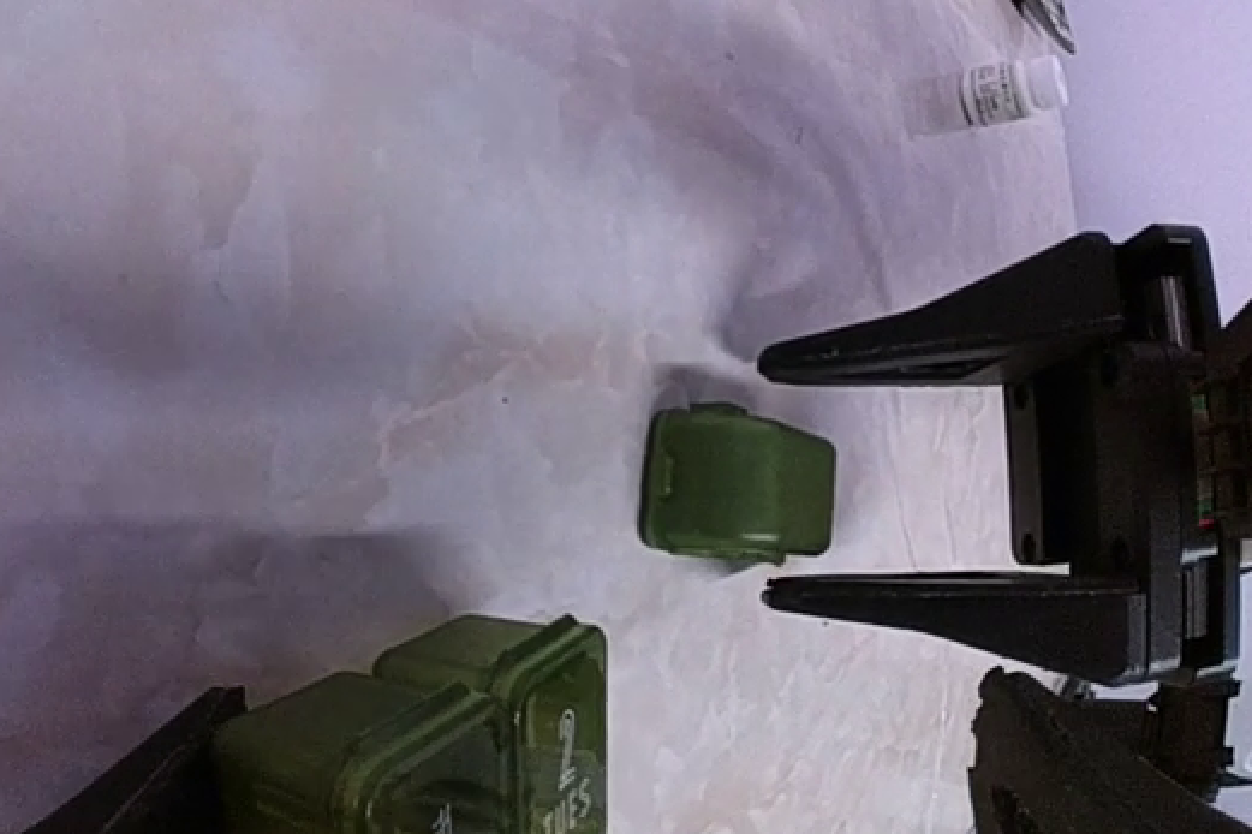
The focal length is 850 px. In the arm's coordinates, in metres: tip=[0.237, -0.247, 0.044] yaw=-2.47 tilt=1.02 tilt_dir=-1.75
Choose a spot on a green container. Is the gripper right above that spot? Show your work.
Green container: at (546, 671)
Spot straight below the gripper: (544, 719)
Error right in the image ~ 0.001 m
Error up in the image ~ 0.007 m
Image right, in the arm's axes = (cos(yaw), sin(yaw)) = (cos(-2.47), sin(-2.47)) = (-0.783, -0.622)
Image up, in the arm's axes = (-sin(yaw), cos(yaw)) = (0.622, -0.783)
Move = error right * image right + error up * image up = 0.001 * (-0.783, -0.622) + 0.007 * (0.622, -0.783) = (0.004, -0.006) m
New position = tip + move = (0.237, -0.247) + (0.004, -0.006) = (0.241, -0.253) m
Distance to move = sqrt(0.004**2 + (-0.006)**2) = 0.007 m
Lined up (within 0.02 m)? 0.007 < 0.02, so yes
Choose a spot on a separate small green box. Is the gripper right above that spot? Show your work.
Separate small green box: at (738, 484)
Spot straight below the gripper: (544, 719)
Error right in the image ~ 0.064 m
Error up in the image ~ 0.028 m
Image right, in the arm's axes = (cos(yaw), sin(yaw)) = (cos(-2.47), sin(-2.47)) = (-0.783, -0.622)
Image up, in the arm's axes = (-sin(yaw), cos(yaw)) = (0.622, -0.783)
Move = error right * image right + error up * image up = 0.064 * (-0.783, -0.622) + 0.028 * (0.622, -0.783) = (-0.033, -0.062) m
New position = tip + move = (0.237, -0.247) + (-0.033, -0.062) = (0.204, -0.309) m
Distance to move = sqrt((-0.033)**2 + (-0.062)**2) = 0.070 m
Lined up (within 0.02 m)? 0.070 >= 0.02, so no
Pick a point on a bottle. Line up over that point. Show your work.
Bottle: at (1005, 90)
Spot straight below the gripper: (544, 719)
Error right in the image ~ 0.317 m
Error up in the image ~ 0.193 m
Image right, in the arm's axes = (cos(yaw), sin(yaw)) = (cos(-2.47), sin(-2.47)) = (-0.783, -0.622)
Image up, in the arm's axes = (-sin(yaw), cos(yaw)) = (0.622, -0.783)
Move = error right * image right + error up * image up = 0.317 * (-0.783, -0.622) + 0.193 * (0.622, -0.783) = (-0.128, -0.348) m
New position = tip + move = (0.237, -0.247) + (-0.128, -0.348) = (0.109, -0.595) m
Distance to move = sqrt((-0.128)**2 + (-0.348)**2) = 0.371 m
Lined up before moving (within 0.02 m)? 0.371 >= 0.02, so no
